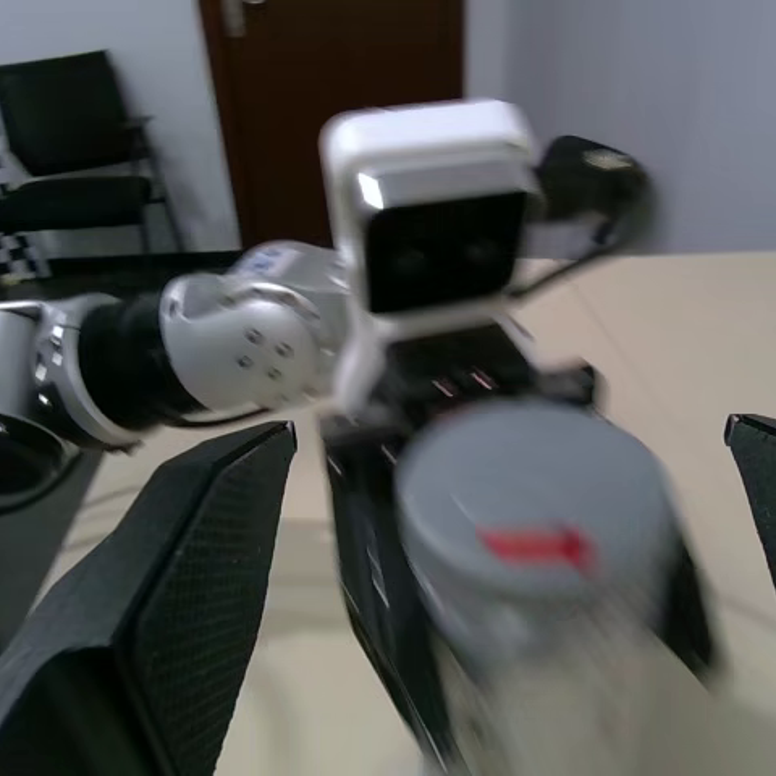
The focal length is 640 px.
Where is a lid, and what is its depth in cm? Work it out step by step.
Location: (531, 497)
Edge pixels: (400, 498), (668, 498)
Apparent size = 668 - 400 = 268 px
True size: about 4.2 cm
Distance from the camera = focal length * true size / apparent size = 640 * 4.2 / 268 = 10.0 cm
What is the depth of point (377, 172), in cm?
13.9
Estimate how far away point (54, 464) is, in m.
0.282
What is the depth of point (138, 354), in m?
0.262
